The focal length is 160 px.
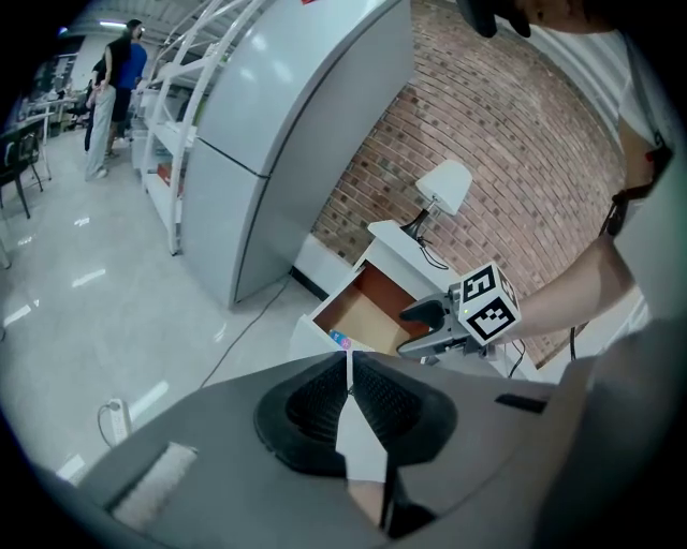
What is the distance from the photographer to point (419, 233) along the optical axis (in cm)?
87.1

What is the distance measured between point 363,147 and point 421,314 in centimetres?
94.9

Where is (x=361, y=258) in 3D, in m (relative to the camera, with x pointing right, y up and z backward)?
(0.042, 0.036, -0.454)

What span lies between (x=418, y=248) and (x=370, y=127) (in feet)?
2.288

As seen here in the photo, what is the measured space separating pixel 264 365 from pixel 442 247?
112.6 cm

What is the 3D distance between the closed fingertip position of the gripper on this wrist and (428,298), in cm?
24.6

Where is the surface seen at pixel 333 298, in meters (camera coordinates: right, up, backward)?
(-0.031, -0.065, -0.387)

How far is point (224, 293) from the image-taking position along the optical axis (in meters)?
0.659

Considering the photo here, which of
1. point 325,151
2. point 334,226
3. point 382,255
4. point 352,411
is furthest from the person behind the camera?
point 334,226

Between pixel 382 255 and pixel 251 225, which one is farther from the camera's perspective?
pixel 251 225

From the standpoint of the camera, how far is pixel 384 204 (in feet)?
2.894

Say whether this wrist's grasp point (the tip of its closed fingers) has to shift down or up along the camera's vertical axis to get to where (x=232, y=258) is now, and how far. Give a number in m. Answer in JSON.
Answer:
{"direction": "up", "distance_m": 0.103}

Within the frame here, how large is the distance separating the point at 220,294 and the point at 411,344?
84.7 cm

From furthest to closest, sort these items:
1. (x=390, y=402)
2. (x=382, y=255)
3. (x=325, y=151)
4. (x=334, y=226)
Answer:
1. (x=334, y=226)
2. (x=325, y=151)
3. (x=382, y=255)
4. (x=390, y=402)

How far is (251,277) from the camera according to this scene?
2.501ft

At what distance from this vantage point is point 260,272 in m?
0.813

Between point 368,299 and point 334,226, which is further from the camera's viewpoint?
point 334,226

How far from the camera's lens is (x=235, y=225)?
483mm

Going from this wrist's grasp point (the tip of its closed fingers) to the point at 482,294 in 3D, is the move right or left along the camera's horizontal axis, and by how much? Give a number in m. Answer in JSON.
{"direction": "right", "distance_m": 0.162}

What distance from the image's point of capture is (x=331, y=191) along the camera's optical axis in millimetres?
877

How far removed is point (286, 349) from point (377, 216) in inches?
35.65

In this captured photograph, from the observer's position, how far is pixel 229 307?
71.7cm

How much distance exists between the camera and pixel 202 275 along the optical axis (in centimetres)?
69.1

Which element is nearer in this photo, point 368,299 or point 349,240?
point 368,299

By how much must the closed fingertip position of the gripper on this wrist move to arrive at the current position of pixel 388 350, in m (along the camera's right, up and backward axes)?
(0.122, -0.191, -0.359)

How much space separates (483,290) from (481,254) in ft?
2.853

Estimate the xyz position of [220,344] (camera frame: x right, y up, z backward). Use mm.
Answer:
(-583, -340, -607)
